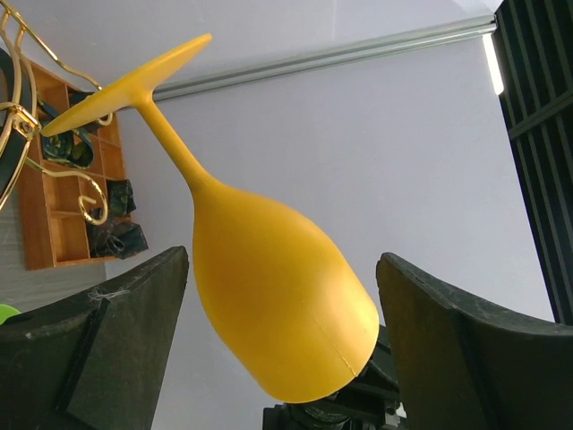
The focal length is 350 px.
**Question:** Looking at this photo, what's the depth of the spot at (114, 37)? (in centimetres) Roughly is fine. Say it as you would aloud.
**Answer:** Sixty-four centimetres

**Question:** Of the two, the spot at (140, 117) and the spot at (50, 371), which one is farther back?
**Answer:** The spot at (140, 117)

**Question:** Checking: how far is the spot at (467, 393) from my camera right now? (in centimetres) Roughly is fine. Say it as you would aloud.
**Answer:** Eight centimetres

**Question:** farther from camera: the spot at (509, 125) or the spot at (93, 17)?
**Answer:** The spot at (509, 125)

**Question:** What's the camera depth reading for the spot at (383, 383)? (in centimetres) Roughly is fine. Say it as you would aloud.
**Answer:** Twenty-five centimetres

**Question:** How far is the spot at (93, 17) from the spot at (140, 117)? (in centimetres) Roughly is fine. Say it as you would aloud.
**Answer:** Twenty-nine centimetres

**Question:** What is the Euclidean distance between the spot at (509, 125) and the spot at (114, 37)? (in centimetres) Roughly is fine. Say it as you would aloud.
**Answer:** Two hundred seventy-four centimetres

